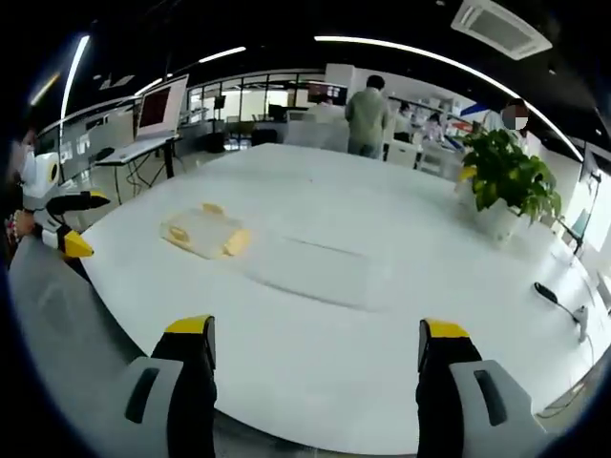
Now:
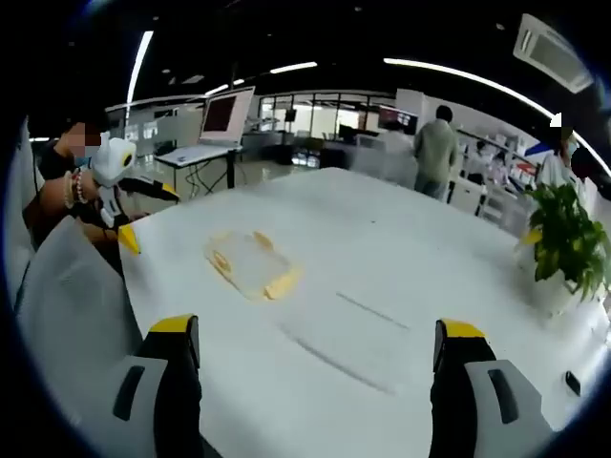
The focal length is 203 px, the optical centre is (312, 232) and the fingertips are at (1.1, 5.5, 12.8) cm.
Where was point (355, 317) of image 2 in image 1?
[313, 255]
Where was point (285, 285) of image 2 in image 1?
[242, 242]
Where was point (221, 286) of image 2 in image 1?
[181, 256]
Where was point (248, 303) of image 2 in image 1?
[210, 263]
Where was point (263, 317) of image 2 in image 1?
[227, 271]
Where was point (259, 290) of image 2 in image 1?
[218, 250]
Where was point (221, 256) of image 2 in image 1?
[178, 229]
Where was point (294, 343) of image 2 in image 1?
[263, 286]
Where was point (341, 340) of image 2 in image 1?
[306, 275]
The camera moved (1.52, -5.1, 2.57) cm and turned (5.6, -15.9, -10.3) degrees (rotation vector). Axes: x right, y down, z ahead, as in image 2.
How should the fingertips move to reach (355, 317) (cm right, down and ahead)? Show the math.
Match in image 1: (313, 255)
Lens distortion: too large to triangulate
Estimated depth ≈ 27.8 cm
Right of the camera ≈ 6.4 cm
Down from the camera ≈ 12.6 cm
Offset = (right, down, depth) − fingertips = (6.4, 12.6, 27.8) − (1.1, 5.5, 12.8) = (5.3, 7.1, 15.0) cm
Between the fingers? no
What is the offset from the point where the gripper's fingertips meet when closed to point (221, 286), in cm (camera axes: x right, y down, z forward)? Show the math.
Match in image 1: (181, 256)
Lens distortion: too large to triangulate
Estimated depth ≈ 29.8 cm
Right of the camera ≈ -14.9 cm
Down from the camera ≈ 8.9 cm
Offset = (right, down, depth) − fingertips = (-14.9, 8.9, 29.8) − (1.1, 5.5, 12.8) = (-16.0, 3.4, 17.0) cm
Between the fingers? no
